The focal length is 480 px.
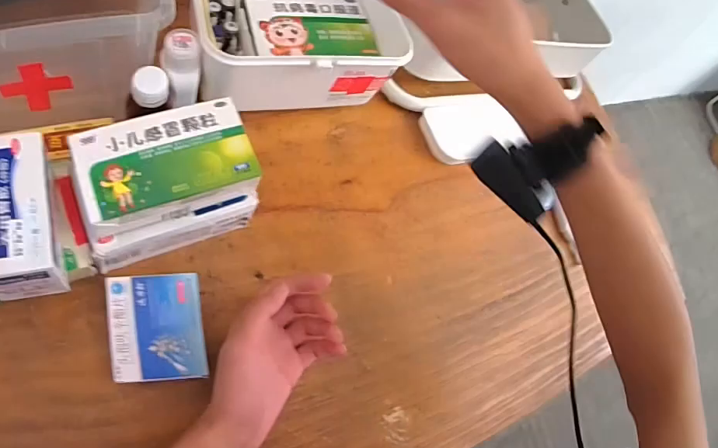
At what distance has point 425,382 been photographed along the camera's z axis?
458 mm

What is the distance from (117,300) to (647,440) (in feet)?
1.448

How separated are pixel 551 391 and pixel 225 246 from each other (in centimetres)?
41.3

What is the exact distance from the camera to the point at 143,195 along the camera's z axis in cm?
32.0

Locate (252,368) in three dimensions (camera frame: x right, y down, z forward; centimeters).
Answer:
(-7.3, 10.5, 32.5)

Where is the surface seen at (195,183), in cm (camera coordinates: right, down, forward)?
(-12.2, -2.9, 34.3)

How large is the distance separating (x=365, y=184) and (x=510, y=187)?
20.0 centimetres

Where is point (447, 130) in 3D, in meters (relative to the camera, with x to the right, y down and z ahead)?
(0.107, -0.109, 0.556)

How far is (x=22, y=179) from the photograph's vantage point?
26.5 centimetres

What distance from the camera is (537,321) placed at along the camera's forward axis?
541 mm

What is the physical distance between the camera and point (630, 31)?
4.954ft

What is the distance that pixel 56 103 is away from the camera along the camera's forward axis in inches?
14.28

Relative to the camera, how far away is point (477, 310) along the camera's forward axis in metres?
0.511

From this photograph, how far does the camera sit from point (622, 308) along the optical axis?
0.316 m

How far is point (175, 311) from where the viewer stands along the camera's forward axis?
36.7 centimetres
